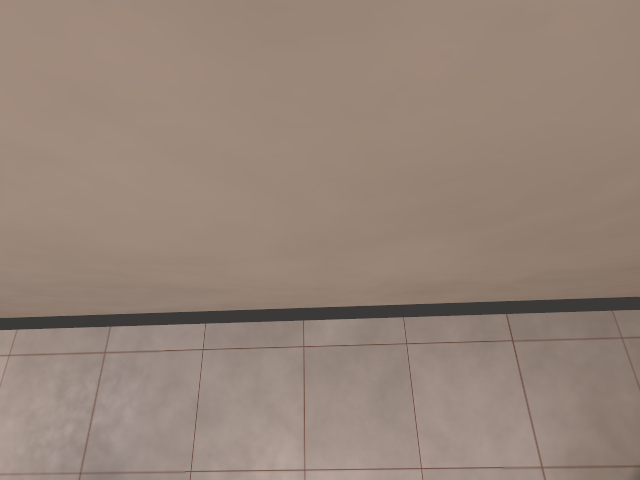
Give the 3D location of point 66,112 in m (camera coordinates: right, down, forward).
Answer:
(-0.164, -0.083, 0.191)

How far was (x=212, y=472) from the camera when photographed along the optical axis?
3.389 feet

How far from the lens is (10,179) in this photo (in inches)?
10.35

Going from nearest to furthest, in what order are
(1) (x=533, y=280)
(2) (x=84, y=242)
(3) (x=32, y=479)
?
(2) (x=84, y=242) → (1) (x=533, y=280) → (3) (x=32, y=479)

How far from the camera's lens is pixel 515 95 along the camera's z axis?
18.8cm

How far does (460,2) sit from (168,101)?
0.17 metres

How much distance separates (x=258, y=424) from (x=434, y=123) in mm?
1188

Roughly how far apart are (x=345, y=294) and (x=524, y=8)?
0.82 meters

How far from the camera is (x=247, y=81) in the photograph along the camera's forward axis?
0.567ft

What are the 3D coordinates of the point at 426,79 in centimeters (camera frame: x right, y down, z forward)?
(6.3, -9.5, 17.5)

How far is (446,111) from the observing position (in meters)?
0.20

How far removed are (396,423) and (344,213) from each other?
1013mm

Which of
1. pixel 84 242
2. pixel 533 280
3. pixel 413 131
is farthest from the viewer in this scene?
pixel 533 280

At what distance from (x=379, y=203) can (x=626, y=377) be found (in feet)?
4.54

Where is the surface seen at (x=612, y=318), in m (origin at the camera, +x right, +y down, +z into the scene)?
(1.124, 0.302, 1.135)

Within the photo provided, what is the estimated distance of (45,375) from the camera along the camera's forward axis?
1169 millimetres

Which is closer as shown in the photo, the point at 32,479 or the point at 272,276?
the point at 272,276

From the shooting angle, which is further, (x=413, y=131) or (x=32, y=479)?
(x=32, y=479)

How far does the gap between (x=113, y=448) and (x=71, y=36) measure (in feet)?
4.63

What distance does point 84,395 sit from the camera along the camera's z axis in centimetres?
113.7

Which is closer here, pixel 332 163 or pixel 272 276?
pixel 332 163

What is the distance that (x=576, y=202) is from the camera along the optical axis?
1.112 ft

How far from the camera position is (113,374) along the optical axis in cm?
115.8
